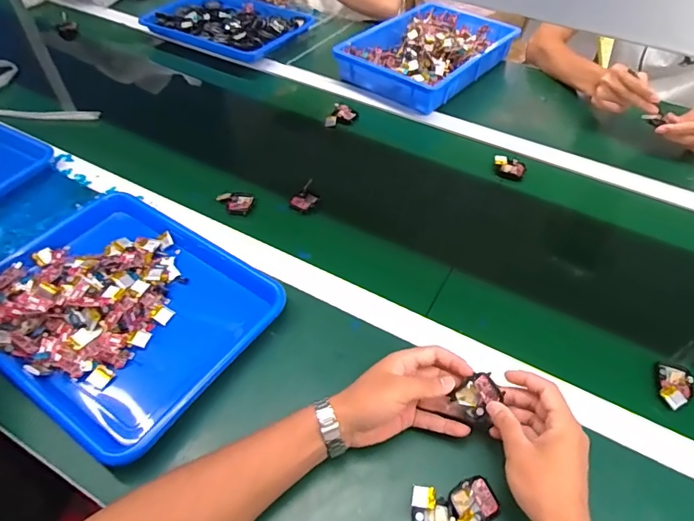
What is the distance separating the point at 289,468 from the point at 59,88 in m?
1.522

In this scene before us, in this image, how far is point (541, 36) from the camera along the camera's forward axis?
0.917 m

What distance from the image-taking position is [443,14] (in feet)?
3.315

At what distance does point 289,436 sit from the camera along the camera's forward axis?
0.412 metres

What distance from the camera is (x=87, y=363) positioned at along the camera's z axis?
510mm

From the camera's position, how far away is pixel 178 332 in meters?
0.550

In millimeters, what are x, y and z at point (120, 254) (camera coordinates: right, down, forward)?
(-289, -8, 608)

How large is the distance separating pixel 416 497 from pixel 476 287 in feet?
0.923

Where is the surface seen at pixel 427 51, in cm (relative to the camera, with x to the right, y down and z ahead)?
(15.5, -39.7, 86.5)

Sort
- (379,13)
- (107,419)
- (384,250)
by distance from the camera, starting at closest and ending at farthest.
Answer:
(107,419)
(384,250)
(379,13)

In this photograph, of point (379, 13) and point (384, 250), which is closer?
point (384, 250)

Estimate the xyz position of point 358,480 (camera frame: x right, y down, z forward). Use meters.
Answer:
(0.012, 0.214, 0.445)

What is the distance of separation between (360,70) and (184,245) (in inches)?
19.01

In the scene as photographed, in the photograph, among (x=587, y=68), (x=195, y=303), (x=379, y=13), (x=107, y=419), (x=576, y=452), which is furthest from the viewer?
(x=379, y=13)

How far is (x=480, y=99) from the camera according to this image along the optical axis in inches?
35.33

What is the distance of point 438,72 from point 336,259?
466 mm

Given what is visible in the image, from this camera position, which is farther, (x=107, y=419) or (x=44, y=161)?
(x=44, y=161)

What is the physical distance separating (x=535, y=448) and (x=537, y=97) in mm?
752

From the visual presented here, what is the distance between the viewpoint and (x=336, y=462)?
17.90 inches

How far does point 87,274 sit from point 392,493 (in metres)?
0.434

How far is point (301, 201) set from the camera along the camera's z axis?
2.242ft

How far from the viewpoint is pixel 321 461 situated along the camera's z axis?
0.436m

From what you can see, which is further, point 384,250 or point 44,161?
point 44,161
